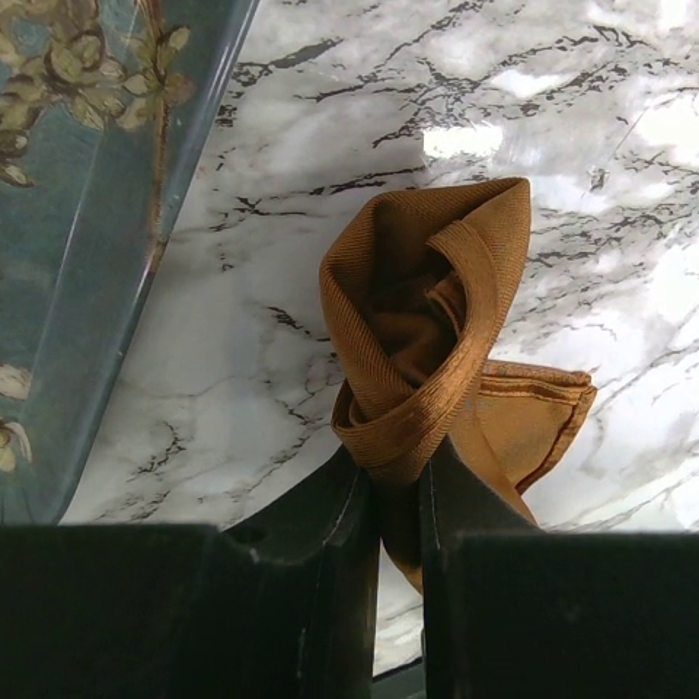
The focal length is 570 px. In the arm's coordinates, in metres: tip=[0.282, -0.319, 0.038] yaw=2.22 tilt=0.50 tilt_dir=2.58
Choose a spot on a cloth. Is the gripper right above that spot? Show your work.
Cloth: at (421, 273)
Going straight down, the gripper lands at: (370, 376)
Error right in the picture ~ 0.009 m
Error up in the picture ~ 0.041 m
Picture right, in the arm's axes = (cos(yaw), sin(yaw)) = (cos(2.22), sin(2.22)) = (-0.605, 0.797)
Picture up, in the arm's axes = (-sin(yaw), cos(yaw)) = (-0.797, -0.605)
Move = error right * picture right + error up * picture up = 0.009 * (-0.605, 0.797) + 0.041 * (-0.797, -0.605) = (-0.038, -0.018) m
Target = tip + move = (0.282, -0.319) + (-0.038, -0.018) = (0.244, -0.337) m
Distance to move = sqrt((-0.038)**2 + (-0.018)**2) = 0.042 m
Lined up (within 0.02 m)? 0.042 >= 0.02, so no
